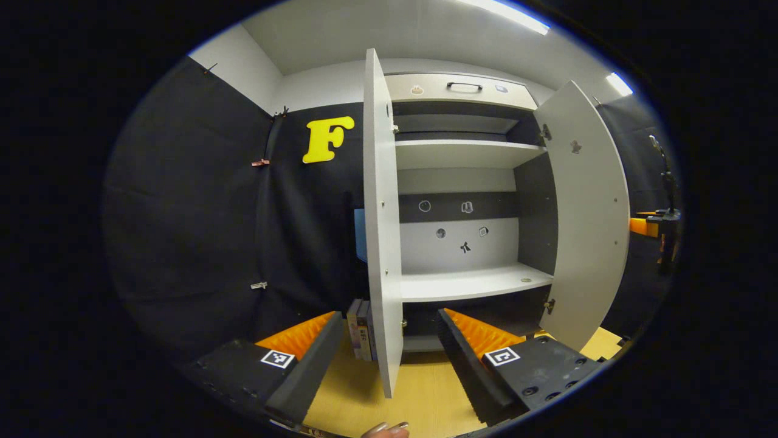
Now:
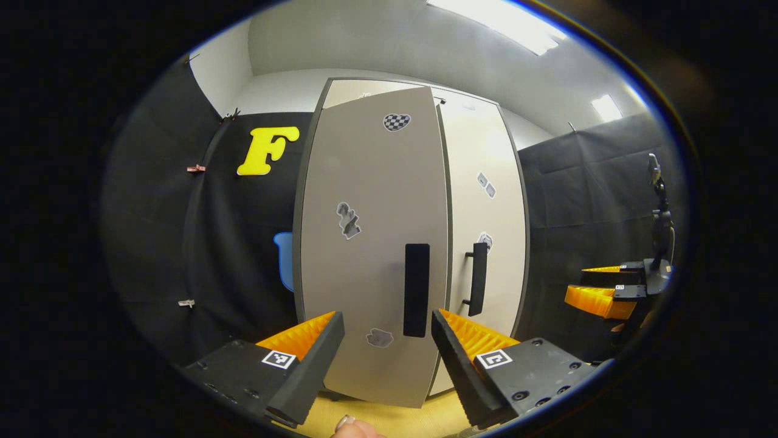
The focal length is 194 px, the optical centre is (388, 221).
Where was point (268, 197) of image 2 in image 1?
[338, 179]
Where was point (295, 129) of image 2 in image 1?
[349, 118]
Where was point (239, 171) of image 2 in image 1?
[305, 160]
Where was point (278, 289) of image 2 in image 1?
[350, 264]
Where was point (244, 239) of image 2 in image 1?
[318, 220]
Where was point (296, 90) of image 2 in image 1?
[333, 84]
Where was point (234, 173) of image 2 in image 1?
[300, 162]
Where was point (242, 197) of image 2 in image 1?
[312, 182]
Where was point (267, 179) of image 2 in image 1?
[334, 164]
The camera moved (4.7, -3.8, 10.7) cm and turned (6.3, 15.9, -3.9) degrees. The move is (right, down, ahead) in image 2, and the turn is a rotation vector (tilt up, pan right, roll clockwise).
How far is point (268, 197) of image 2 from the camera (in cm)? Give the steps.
In image 1: (338, 179)
Lens distortion: too large to triangulate
Depth ≈ 76.8 cm
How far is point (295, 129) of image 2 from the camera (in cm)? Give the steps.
In image 1: (349, 118)
Lens distortion: too large to triangulate
Depth ≈ 84.4 cm
